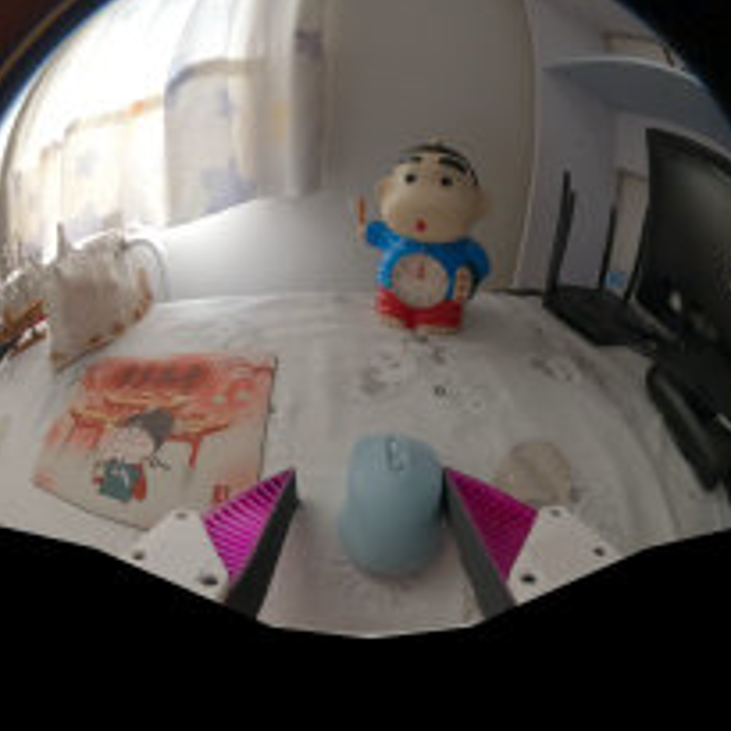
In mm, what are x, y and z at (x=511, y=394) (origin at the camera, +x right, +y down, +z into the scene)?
(141, 28, 279)

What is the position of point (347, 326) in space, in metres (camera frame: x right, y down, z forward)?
(-0.021, -0.046, 0.365)

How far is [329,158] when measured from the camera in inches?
20.70

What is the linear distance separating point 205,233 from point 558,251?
0.697 meters

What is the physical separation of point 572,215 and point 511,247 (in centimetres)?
25.6

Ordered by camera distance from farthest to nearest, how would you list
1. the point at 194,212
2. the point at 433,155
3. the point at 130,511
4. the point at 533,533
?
the point at 194,212
the point at 433,155
the point at 130,511
the point at 533,533

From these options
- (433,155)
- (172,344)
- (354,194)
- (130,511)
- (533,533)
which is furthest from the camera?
(354,194)

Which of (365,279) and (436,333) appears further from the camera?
(365,279)

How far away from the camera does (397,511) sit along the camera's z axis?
12.6 centimetres

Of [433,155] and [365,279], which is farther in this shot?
[365,279]

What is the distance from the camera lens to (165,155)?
362mm

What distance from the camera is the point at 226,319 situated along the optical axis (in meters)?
0.375

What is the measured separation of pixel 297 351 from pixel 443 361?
0.153m

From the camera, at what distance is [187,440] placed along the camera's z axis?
0.218m

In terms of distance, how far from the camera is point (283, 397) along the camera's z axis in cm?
26.7

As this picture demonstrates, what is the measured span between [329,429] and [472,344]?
0.652 feet

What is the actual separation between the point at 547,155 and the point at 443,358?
556 mm

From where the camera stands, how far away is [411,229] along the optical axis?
0.286 meters

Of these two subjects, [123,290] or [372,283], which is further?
[372,283]

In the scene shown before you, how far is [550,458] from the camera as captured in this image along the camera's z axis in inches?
8.48

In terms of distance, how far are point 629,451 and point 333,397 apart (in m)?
0.295

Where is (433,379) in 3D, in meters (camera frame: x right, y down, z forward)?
(0.065, 0.014, 0.293)

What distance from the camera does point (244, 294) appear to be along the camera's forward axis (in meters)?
0.679
